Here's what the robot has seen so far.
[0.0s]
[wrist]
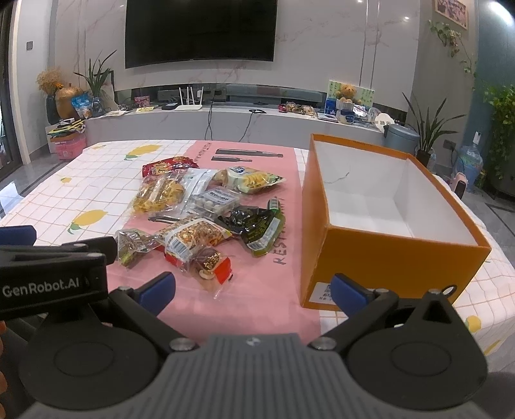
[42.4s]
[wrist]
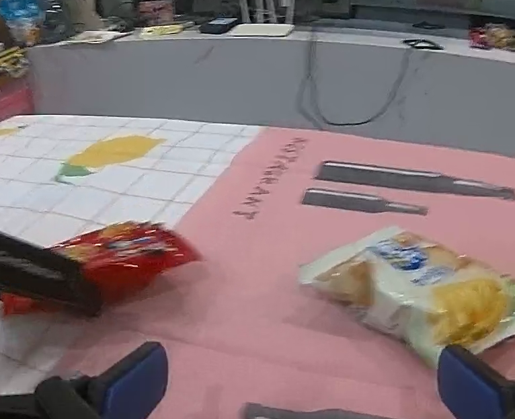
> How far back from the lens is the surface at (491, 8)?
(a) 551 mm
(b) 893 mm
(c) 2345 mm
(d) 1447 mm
d
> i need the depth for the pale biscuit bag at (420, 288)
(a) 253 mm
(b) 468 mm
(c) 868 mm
a
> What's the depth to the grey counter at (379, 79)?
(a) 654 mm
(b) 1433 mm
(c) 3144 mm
b
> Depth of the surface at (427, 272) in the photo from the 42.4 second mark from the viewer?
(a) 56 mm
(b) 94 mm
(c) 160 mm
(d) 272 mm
d
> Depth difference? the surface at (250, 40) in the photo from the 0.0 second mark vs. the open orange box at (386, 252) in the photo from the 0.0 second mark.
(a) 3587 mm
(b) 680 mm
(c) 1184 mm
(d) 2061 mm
c
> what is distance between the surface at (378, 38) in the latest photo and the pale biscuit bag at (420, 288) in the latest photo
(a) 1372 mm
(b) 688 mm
a
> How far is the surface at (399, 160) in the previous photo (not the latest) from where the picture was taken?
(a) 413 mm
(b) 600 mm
a
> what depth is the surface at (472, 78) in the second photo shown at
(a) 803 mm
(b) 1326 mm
b
